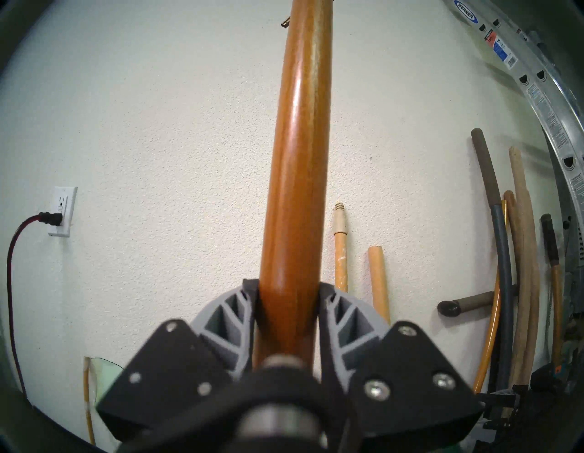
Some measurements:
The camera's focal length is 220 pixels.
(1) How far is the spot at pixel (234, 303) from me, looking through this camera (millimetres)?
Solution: Somewhere near 103 millimetres.
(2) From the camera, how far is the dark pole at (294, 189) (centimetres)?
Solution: Roughly 11.0 centimetres.
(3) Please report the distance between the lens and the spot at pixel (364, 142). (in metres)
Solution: About 0.527 metres from the camera.
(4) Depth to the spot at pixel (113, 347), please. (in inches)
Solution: Roughly 15.3 inches from the viewpoint.
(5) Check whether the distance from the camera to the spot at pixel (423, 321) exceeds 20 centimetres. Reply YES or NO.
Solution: YES.
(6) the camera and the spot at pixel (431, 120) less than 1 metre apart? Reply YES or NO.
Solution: YES.
